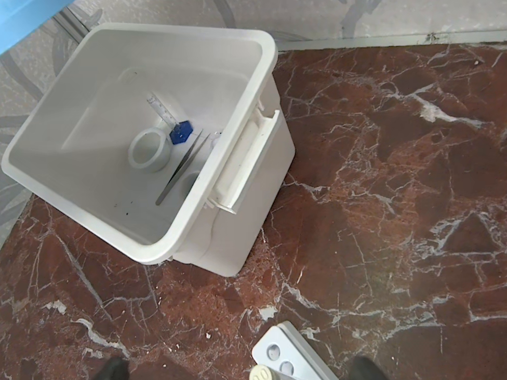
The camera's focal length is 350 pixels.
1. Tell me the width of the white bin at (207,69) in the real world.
roughly 23.7 cm
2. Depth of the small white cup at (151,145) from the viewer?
roughly 57.0 cm
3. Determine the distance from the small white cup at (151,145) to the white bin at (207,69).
roughly 18.0 cm
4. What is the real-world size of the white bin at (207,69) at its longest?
roughly 34.5 cm
